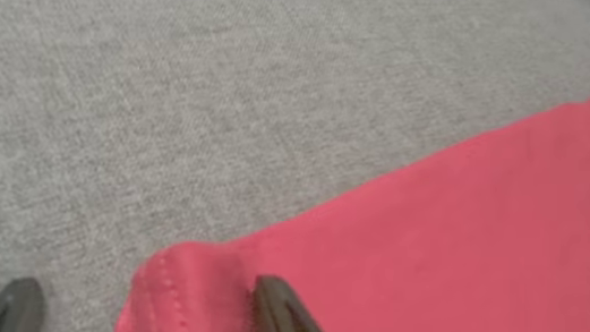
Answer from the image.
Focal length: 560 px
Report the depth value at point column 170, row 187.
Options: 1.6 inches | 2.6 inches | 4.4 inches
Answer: 4.4 inches
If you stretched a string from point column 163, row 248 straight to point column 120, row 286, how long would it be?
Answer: 0.4 inches
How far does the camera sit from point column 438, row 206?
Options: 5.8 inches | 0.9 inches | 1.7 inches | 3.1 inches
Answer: 5.8 inches
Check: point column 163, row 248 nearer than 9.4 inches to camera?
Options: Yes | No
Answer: Yes
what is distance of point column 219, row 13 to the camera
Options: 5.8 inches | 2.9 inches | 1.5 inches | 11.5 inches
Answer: 5.8 inches
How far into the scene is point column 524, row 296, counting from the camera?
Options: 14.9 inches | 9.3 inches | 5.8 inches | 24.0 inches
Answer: 5.8 inches
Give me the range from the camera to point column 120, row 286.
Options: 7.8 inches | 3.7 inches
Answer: 3.7 inches
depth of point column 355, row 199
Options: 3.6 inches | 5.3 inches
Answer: 5.3 inches
